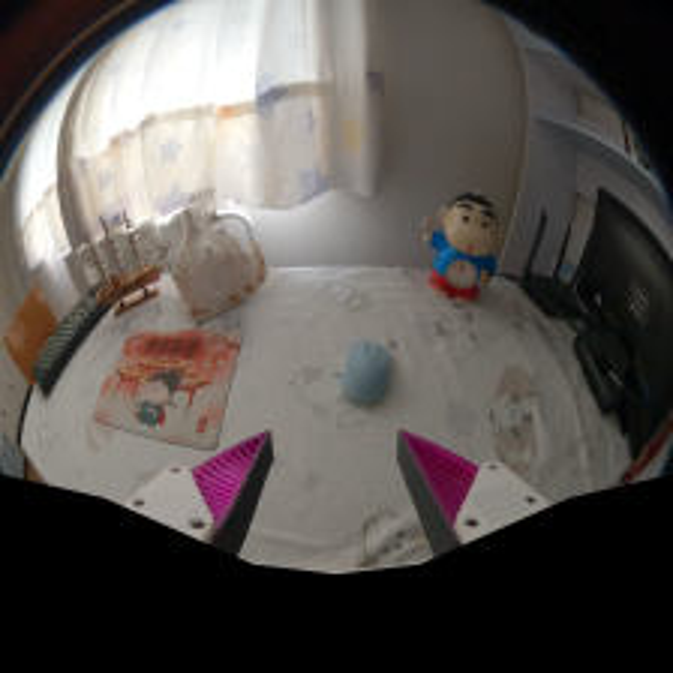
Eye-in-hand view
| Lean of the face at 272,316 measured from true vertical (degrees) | 90° |
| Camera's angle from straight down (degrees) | 44° |
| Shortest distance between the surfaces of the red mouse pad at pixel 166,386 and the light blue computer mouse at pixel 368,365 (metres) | 0.158 metres |
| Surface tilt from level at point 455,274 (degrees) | 90° |
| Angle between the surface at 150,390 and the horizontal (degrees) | 2° |
